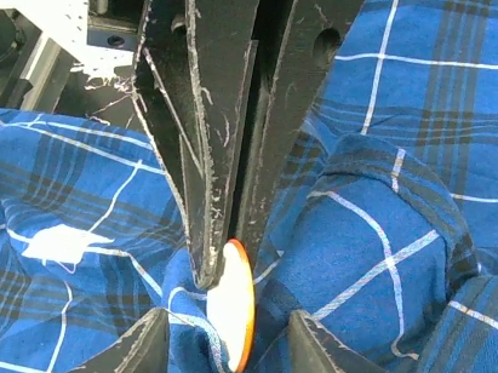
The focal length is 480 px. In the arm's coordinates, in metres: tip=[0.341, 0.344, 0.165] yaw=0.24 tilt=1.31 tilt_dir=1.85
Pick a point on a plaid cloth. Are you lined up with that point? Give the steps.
Plaid cloth: at (1, 258)
Where the gripper would land, going straight down: (228, 320)
Offset right in the image: about -0.208 m
Offset up in the image: about 0.111 m
Image right, in the arm's axes = (cos(yaw), sin(yaw)) = (cos(0.24), sin(0.24)) = (0.971, 0.238)
Image up, in the arm's axes = (-sin(yaw), cos(yaw)) = (-0.238, 0.971)
Move = offset right * image right + offset up * image up = -0.208 * (0.971, 0.238) + 0.111 * (-0.238, 0.971) = (-0.228, 0.058) m
Target = tip + move = (0.341, 0.344) + (-0.228, 0.058) = (0.113, 0.402) m
Length of the move = sqrt((-0.228)^2 + 0.058^2) = 0.235 m
Lined up (within 0.02 m)? 0.235 >= 0.02, so no
